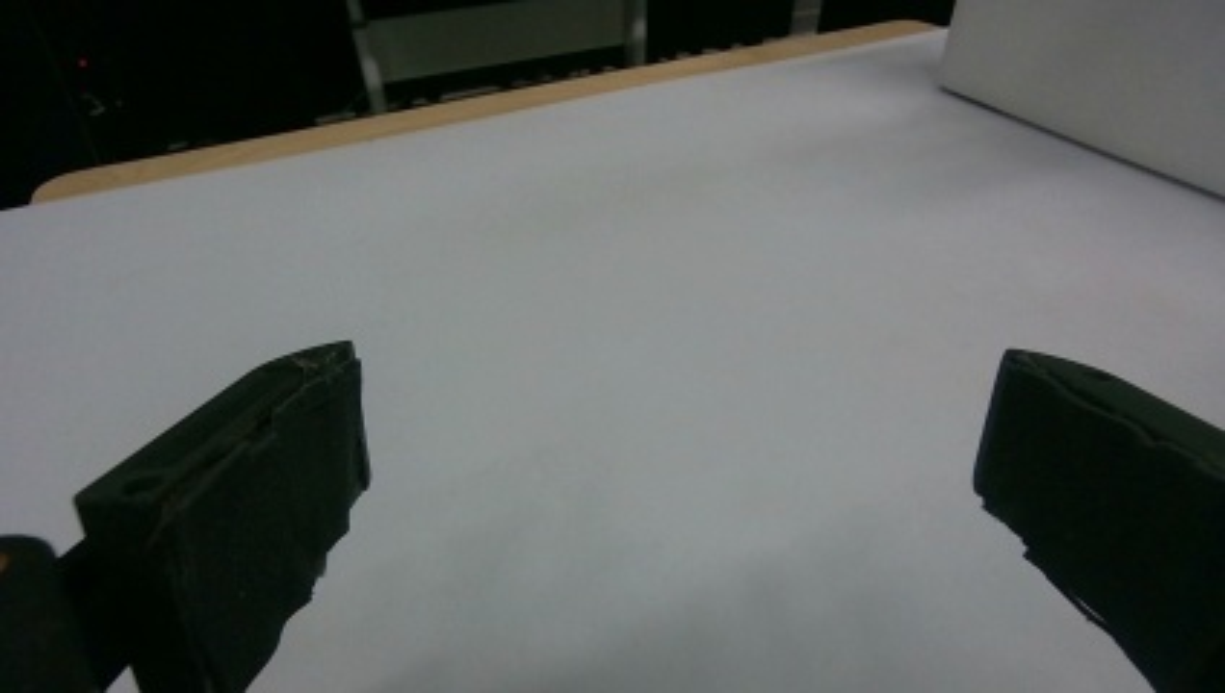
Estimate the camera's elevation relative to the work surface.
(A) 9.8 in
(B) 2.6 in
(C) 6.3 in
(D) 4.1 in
(C) 6.3 in

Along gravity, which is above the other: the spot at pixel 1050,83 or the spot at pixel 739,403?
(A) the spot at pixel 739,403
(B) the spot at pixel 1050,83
(B) the spot at pixel 1050,83

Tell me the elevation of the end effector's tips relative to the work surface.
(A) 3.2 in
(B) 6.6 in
(A) 3.2 in

